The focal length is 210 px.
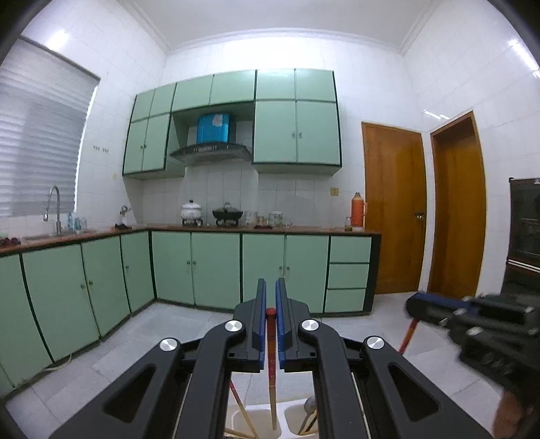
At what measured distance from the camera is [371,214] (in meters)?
2.13

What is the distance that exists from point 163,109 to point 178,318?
212.7cm

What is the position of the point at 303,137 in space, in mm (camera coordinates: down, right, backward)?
(-718, 294, -1740)

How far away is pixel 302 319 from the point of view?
84mm

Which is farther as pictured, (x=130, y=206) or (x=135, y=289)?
(x=130, y=206)

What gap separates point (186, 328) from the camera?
143.1 centimetres

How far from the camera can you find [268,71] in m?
1.74

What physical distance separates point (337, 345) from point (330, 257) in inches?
66.26

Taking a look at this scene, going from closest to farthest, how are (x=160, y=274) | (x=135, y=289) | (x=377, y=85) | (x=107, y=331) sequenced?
1. (x=107, y=331)
2. (x=135, y=289)
3. (x=160, y=274)
4. (x=377, y=85)

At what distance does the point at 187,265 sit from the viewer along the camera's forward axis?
1785 millimetres

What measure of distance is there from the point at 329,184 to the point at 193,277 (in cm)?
166.0

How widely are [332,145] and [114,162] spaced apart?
7.355ft

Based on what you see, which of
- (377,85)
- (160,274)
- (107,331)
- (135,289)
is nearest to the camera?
(107,331)

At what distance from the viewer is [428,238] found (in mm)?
2027

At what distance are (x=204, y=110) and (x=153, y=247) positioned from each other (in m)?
1.46

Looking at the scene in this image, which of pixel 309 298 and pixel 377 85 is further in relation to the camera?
pixel 377 85

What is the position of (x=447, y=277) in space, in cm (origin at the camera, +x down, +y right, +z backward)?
(64.4, 209.4, -174.3)

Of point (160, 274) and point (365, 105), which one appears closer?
point (160, 274)

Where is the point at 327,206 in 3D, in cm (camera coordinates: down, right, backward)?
(-13.6, 61.0, -217.7)

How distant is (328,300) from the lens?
1.68 metres

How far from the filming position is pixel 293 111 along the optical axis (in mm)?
1737

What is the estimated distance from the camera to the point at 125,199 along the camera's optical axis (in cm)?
201.8

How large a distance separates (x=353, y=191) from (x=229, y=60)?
2322 mm
